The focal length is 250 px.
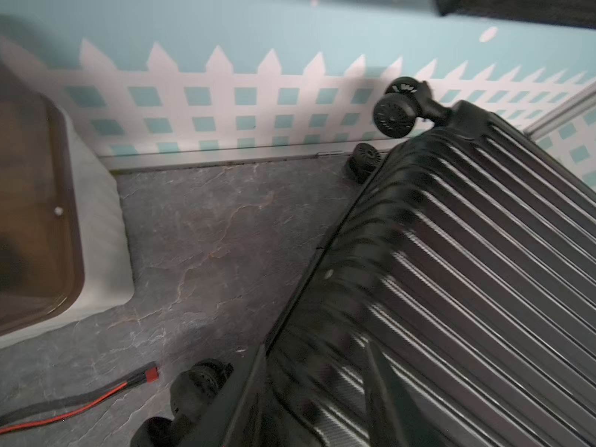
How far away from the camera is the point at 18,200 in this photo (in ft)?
0.63

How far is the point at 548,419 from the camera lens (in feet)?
0.56

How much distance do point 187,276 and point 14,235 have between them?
0.588ft

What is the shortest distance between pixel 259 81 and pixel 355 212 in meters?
0.21

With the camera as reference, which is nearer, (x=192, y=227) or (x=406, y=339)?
(x=406, y=339)

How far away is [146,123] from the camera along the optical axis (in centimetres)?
35.1

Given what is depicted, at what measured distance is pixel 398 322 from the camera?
16.9cm

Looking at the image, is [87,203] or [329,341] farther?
[87,203]

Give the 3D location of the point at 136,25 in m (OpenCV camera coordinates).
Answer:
(-0.158, -0.183, 0.250)

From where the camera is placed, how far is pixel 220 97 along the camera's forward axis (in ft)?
1.12

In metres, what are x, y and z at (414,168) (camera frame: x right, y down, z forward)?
(0.108, -0.047, 0.224)

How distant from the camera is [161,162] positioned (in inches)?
15.44

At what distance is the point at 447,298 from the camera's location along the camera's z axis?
182 millimetres

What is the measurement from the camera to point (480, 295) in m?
0.19

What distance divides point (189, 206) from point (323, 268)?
241mm

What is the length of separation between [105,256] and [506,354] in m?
0.36

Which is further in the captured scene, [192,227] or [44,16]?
[192,227]
